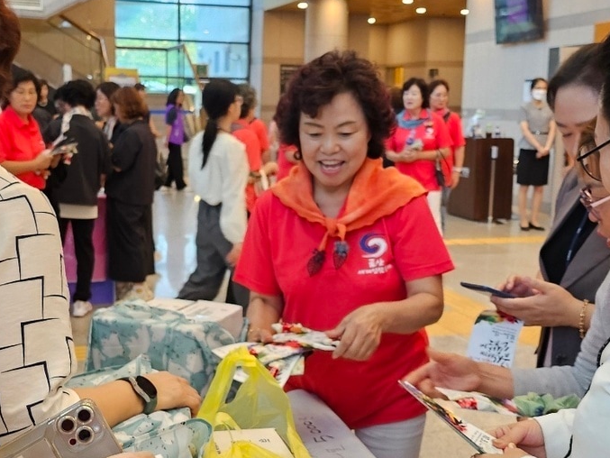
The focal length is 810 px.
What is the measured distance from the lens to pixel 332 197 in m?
2.42

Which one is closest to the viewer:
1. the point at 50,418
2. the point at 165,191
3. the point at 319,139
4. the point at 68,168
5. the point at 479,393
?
the point at 50,418

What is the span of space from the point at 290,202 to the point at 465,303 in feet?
14.7

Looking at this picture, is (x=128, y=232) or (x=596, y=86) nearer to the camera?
(x=596, y=86)

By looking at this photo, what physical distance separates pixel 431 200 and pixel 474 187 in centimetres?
437

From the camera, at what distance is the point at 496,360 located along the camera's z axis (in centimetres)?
232

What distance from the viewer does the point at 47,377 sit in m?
1.33

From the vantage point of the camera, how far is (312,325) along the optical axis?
234 centimetres

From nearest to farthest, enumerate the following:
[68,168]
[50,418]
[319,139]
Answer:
1. [50,418]
2. [319,139]
3. [68,168]

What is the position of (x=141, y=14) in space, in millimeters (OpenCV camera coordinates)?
(-4791, -6226, 23567)

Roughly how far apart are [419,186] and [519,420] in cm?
89

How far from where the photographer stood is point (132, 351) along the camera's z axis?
6.78 ft

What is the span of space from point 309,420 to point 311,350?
273 millimetres

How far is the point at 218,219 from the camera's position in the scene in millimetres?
5714

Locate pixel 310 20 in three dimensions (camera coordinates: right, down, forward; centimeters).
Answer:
(10, -470, 1855)

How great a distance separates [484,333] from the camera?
7.75ft

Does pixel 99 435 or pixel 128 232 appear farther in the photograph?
pixel 128 232

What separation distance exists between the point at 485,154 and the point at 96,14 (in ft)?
33.7

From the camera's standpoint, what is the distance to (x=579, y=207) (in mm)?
2379

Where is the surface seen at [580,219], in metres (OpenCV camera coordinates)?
(0.80, -0.03, 2.41)

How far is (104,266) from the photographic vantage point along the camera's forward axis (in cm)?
660

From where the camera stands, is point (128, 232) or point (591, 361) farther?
point (128, 232)

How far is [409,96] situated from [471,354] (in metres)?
6.61
